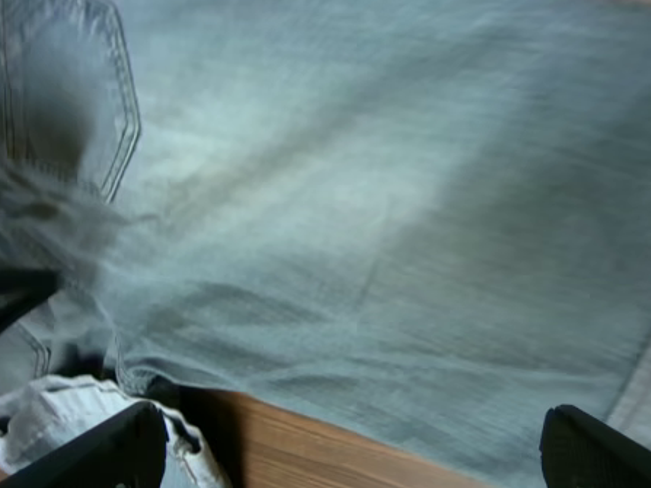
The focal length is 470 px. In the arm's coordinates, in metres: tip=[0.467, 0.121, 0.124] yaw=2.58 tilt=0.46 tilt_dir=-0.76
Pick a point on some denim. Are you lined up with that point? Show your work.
Denim: pixel (425, 216)
Where the gripper would land: (486, 247)
Error right in the picture ≈ -0.028 m
Error up in the picture ≈ 0.011 m
Picture right, in the arm's axes = (cos(yaw), sin(yaw)) = (cos(2.58), sin(2.58)) = (-0.846, 0.533)
Picture up, in the arm's axes = (-sin(yaw), cos(yaw)) = (-0.533, -0.846)
Move = error right * picture right + error up * picture up = -0.028 * (-0.846, 0.533) + 0.011 * (-0.533, -0.846) = (0.018, -0.024) m
Target = tip + move = (0.467, 0.121) + (0.018, -0.024) = (0.485, 0.097) m
Distance to move = sqrt(0.018^2 + (-0.024)^2) = 0.030 m
Lined up (within 0.02 m)? 0.030 >= 0.02, so no
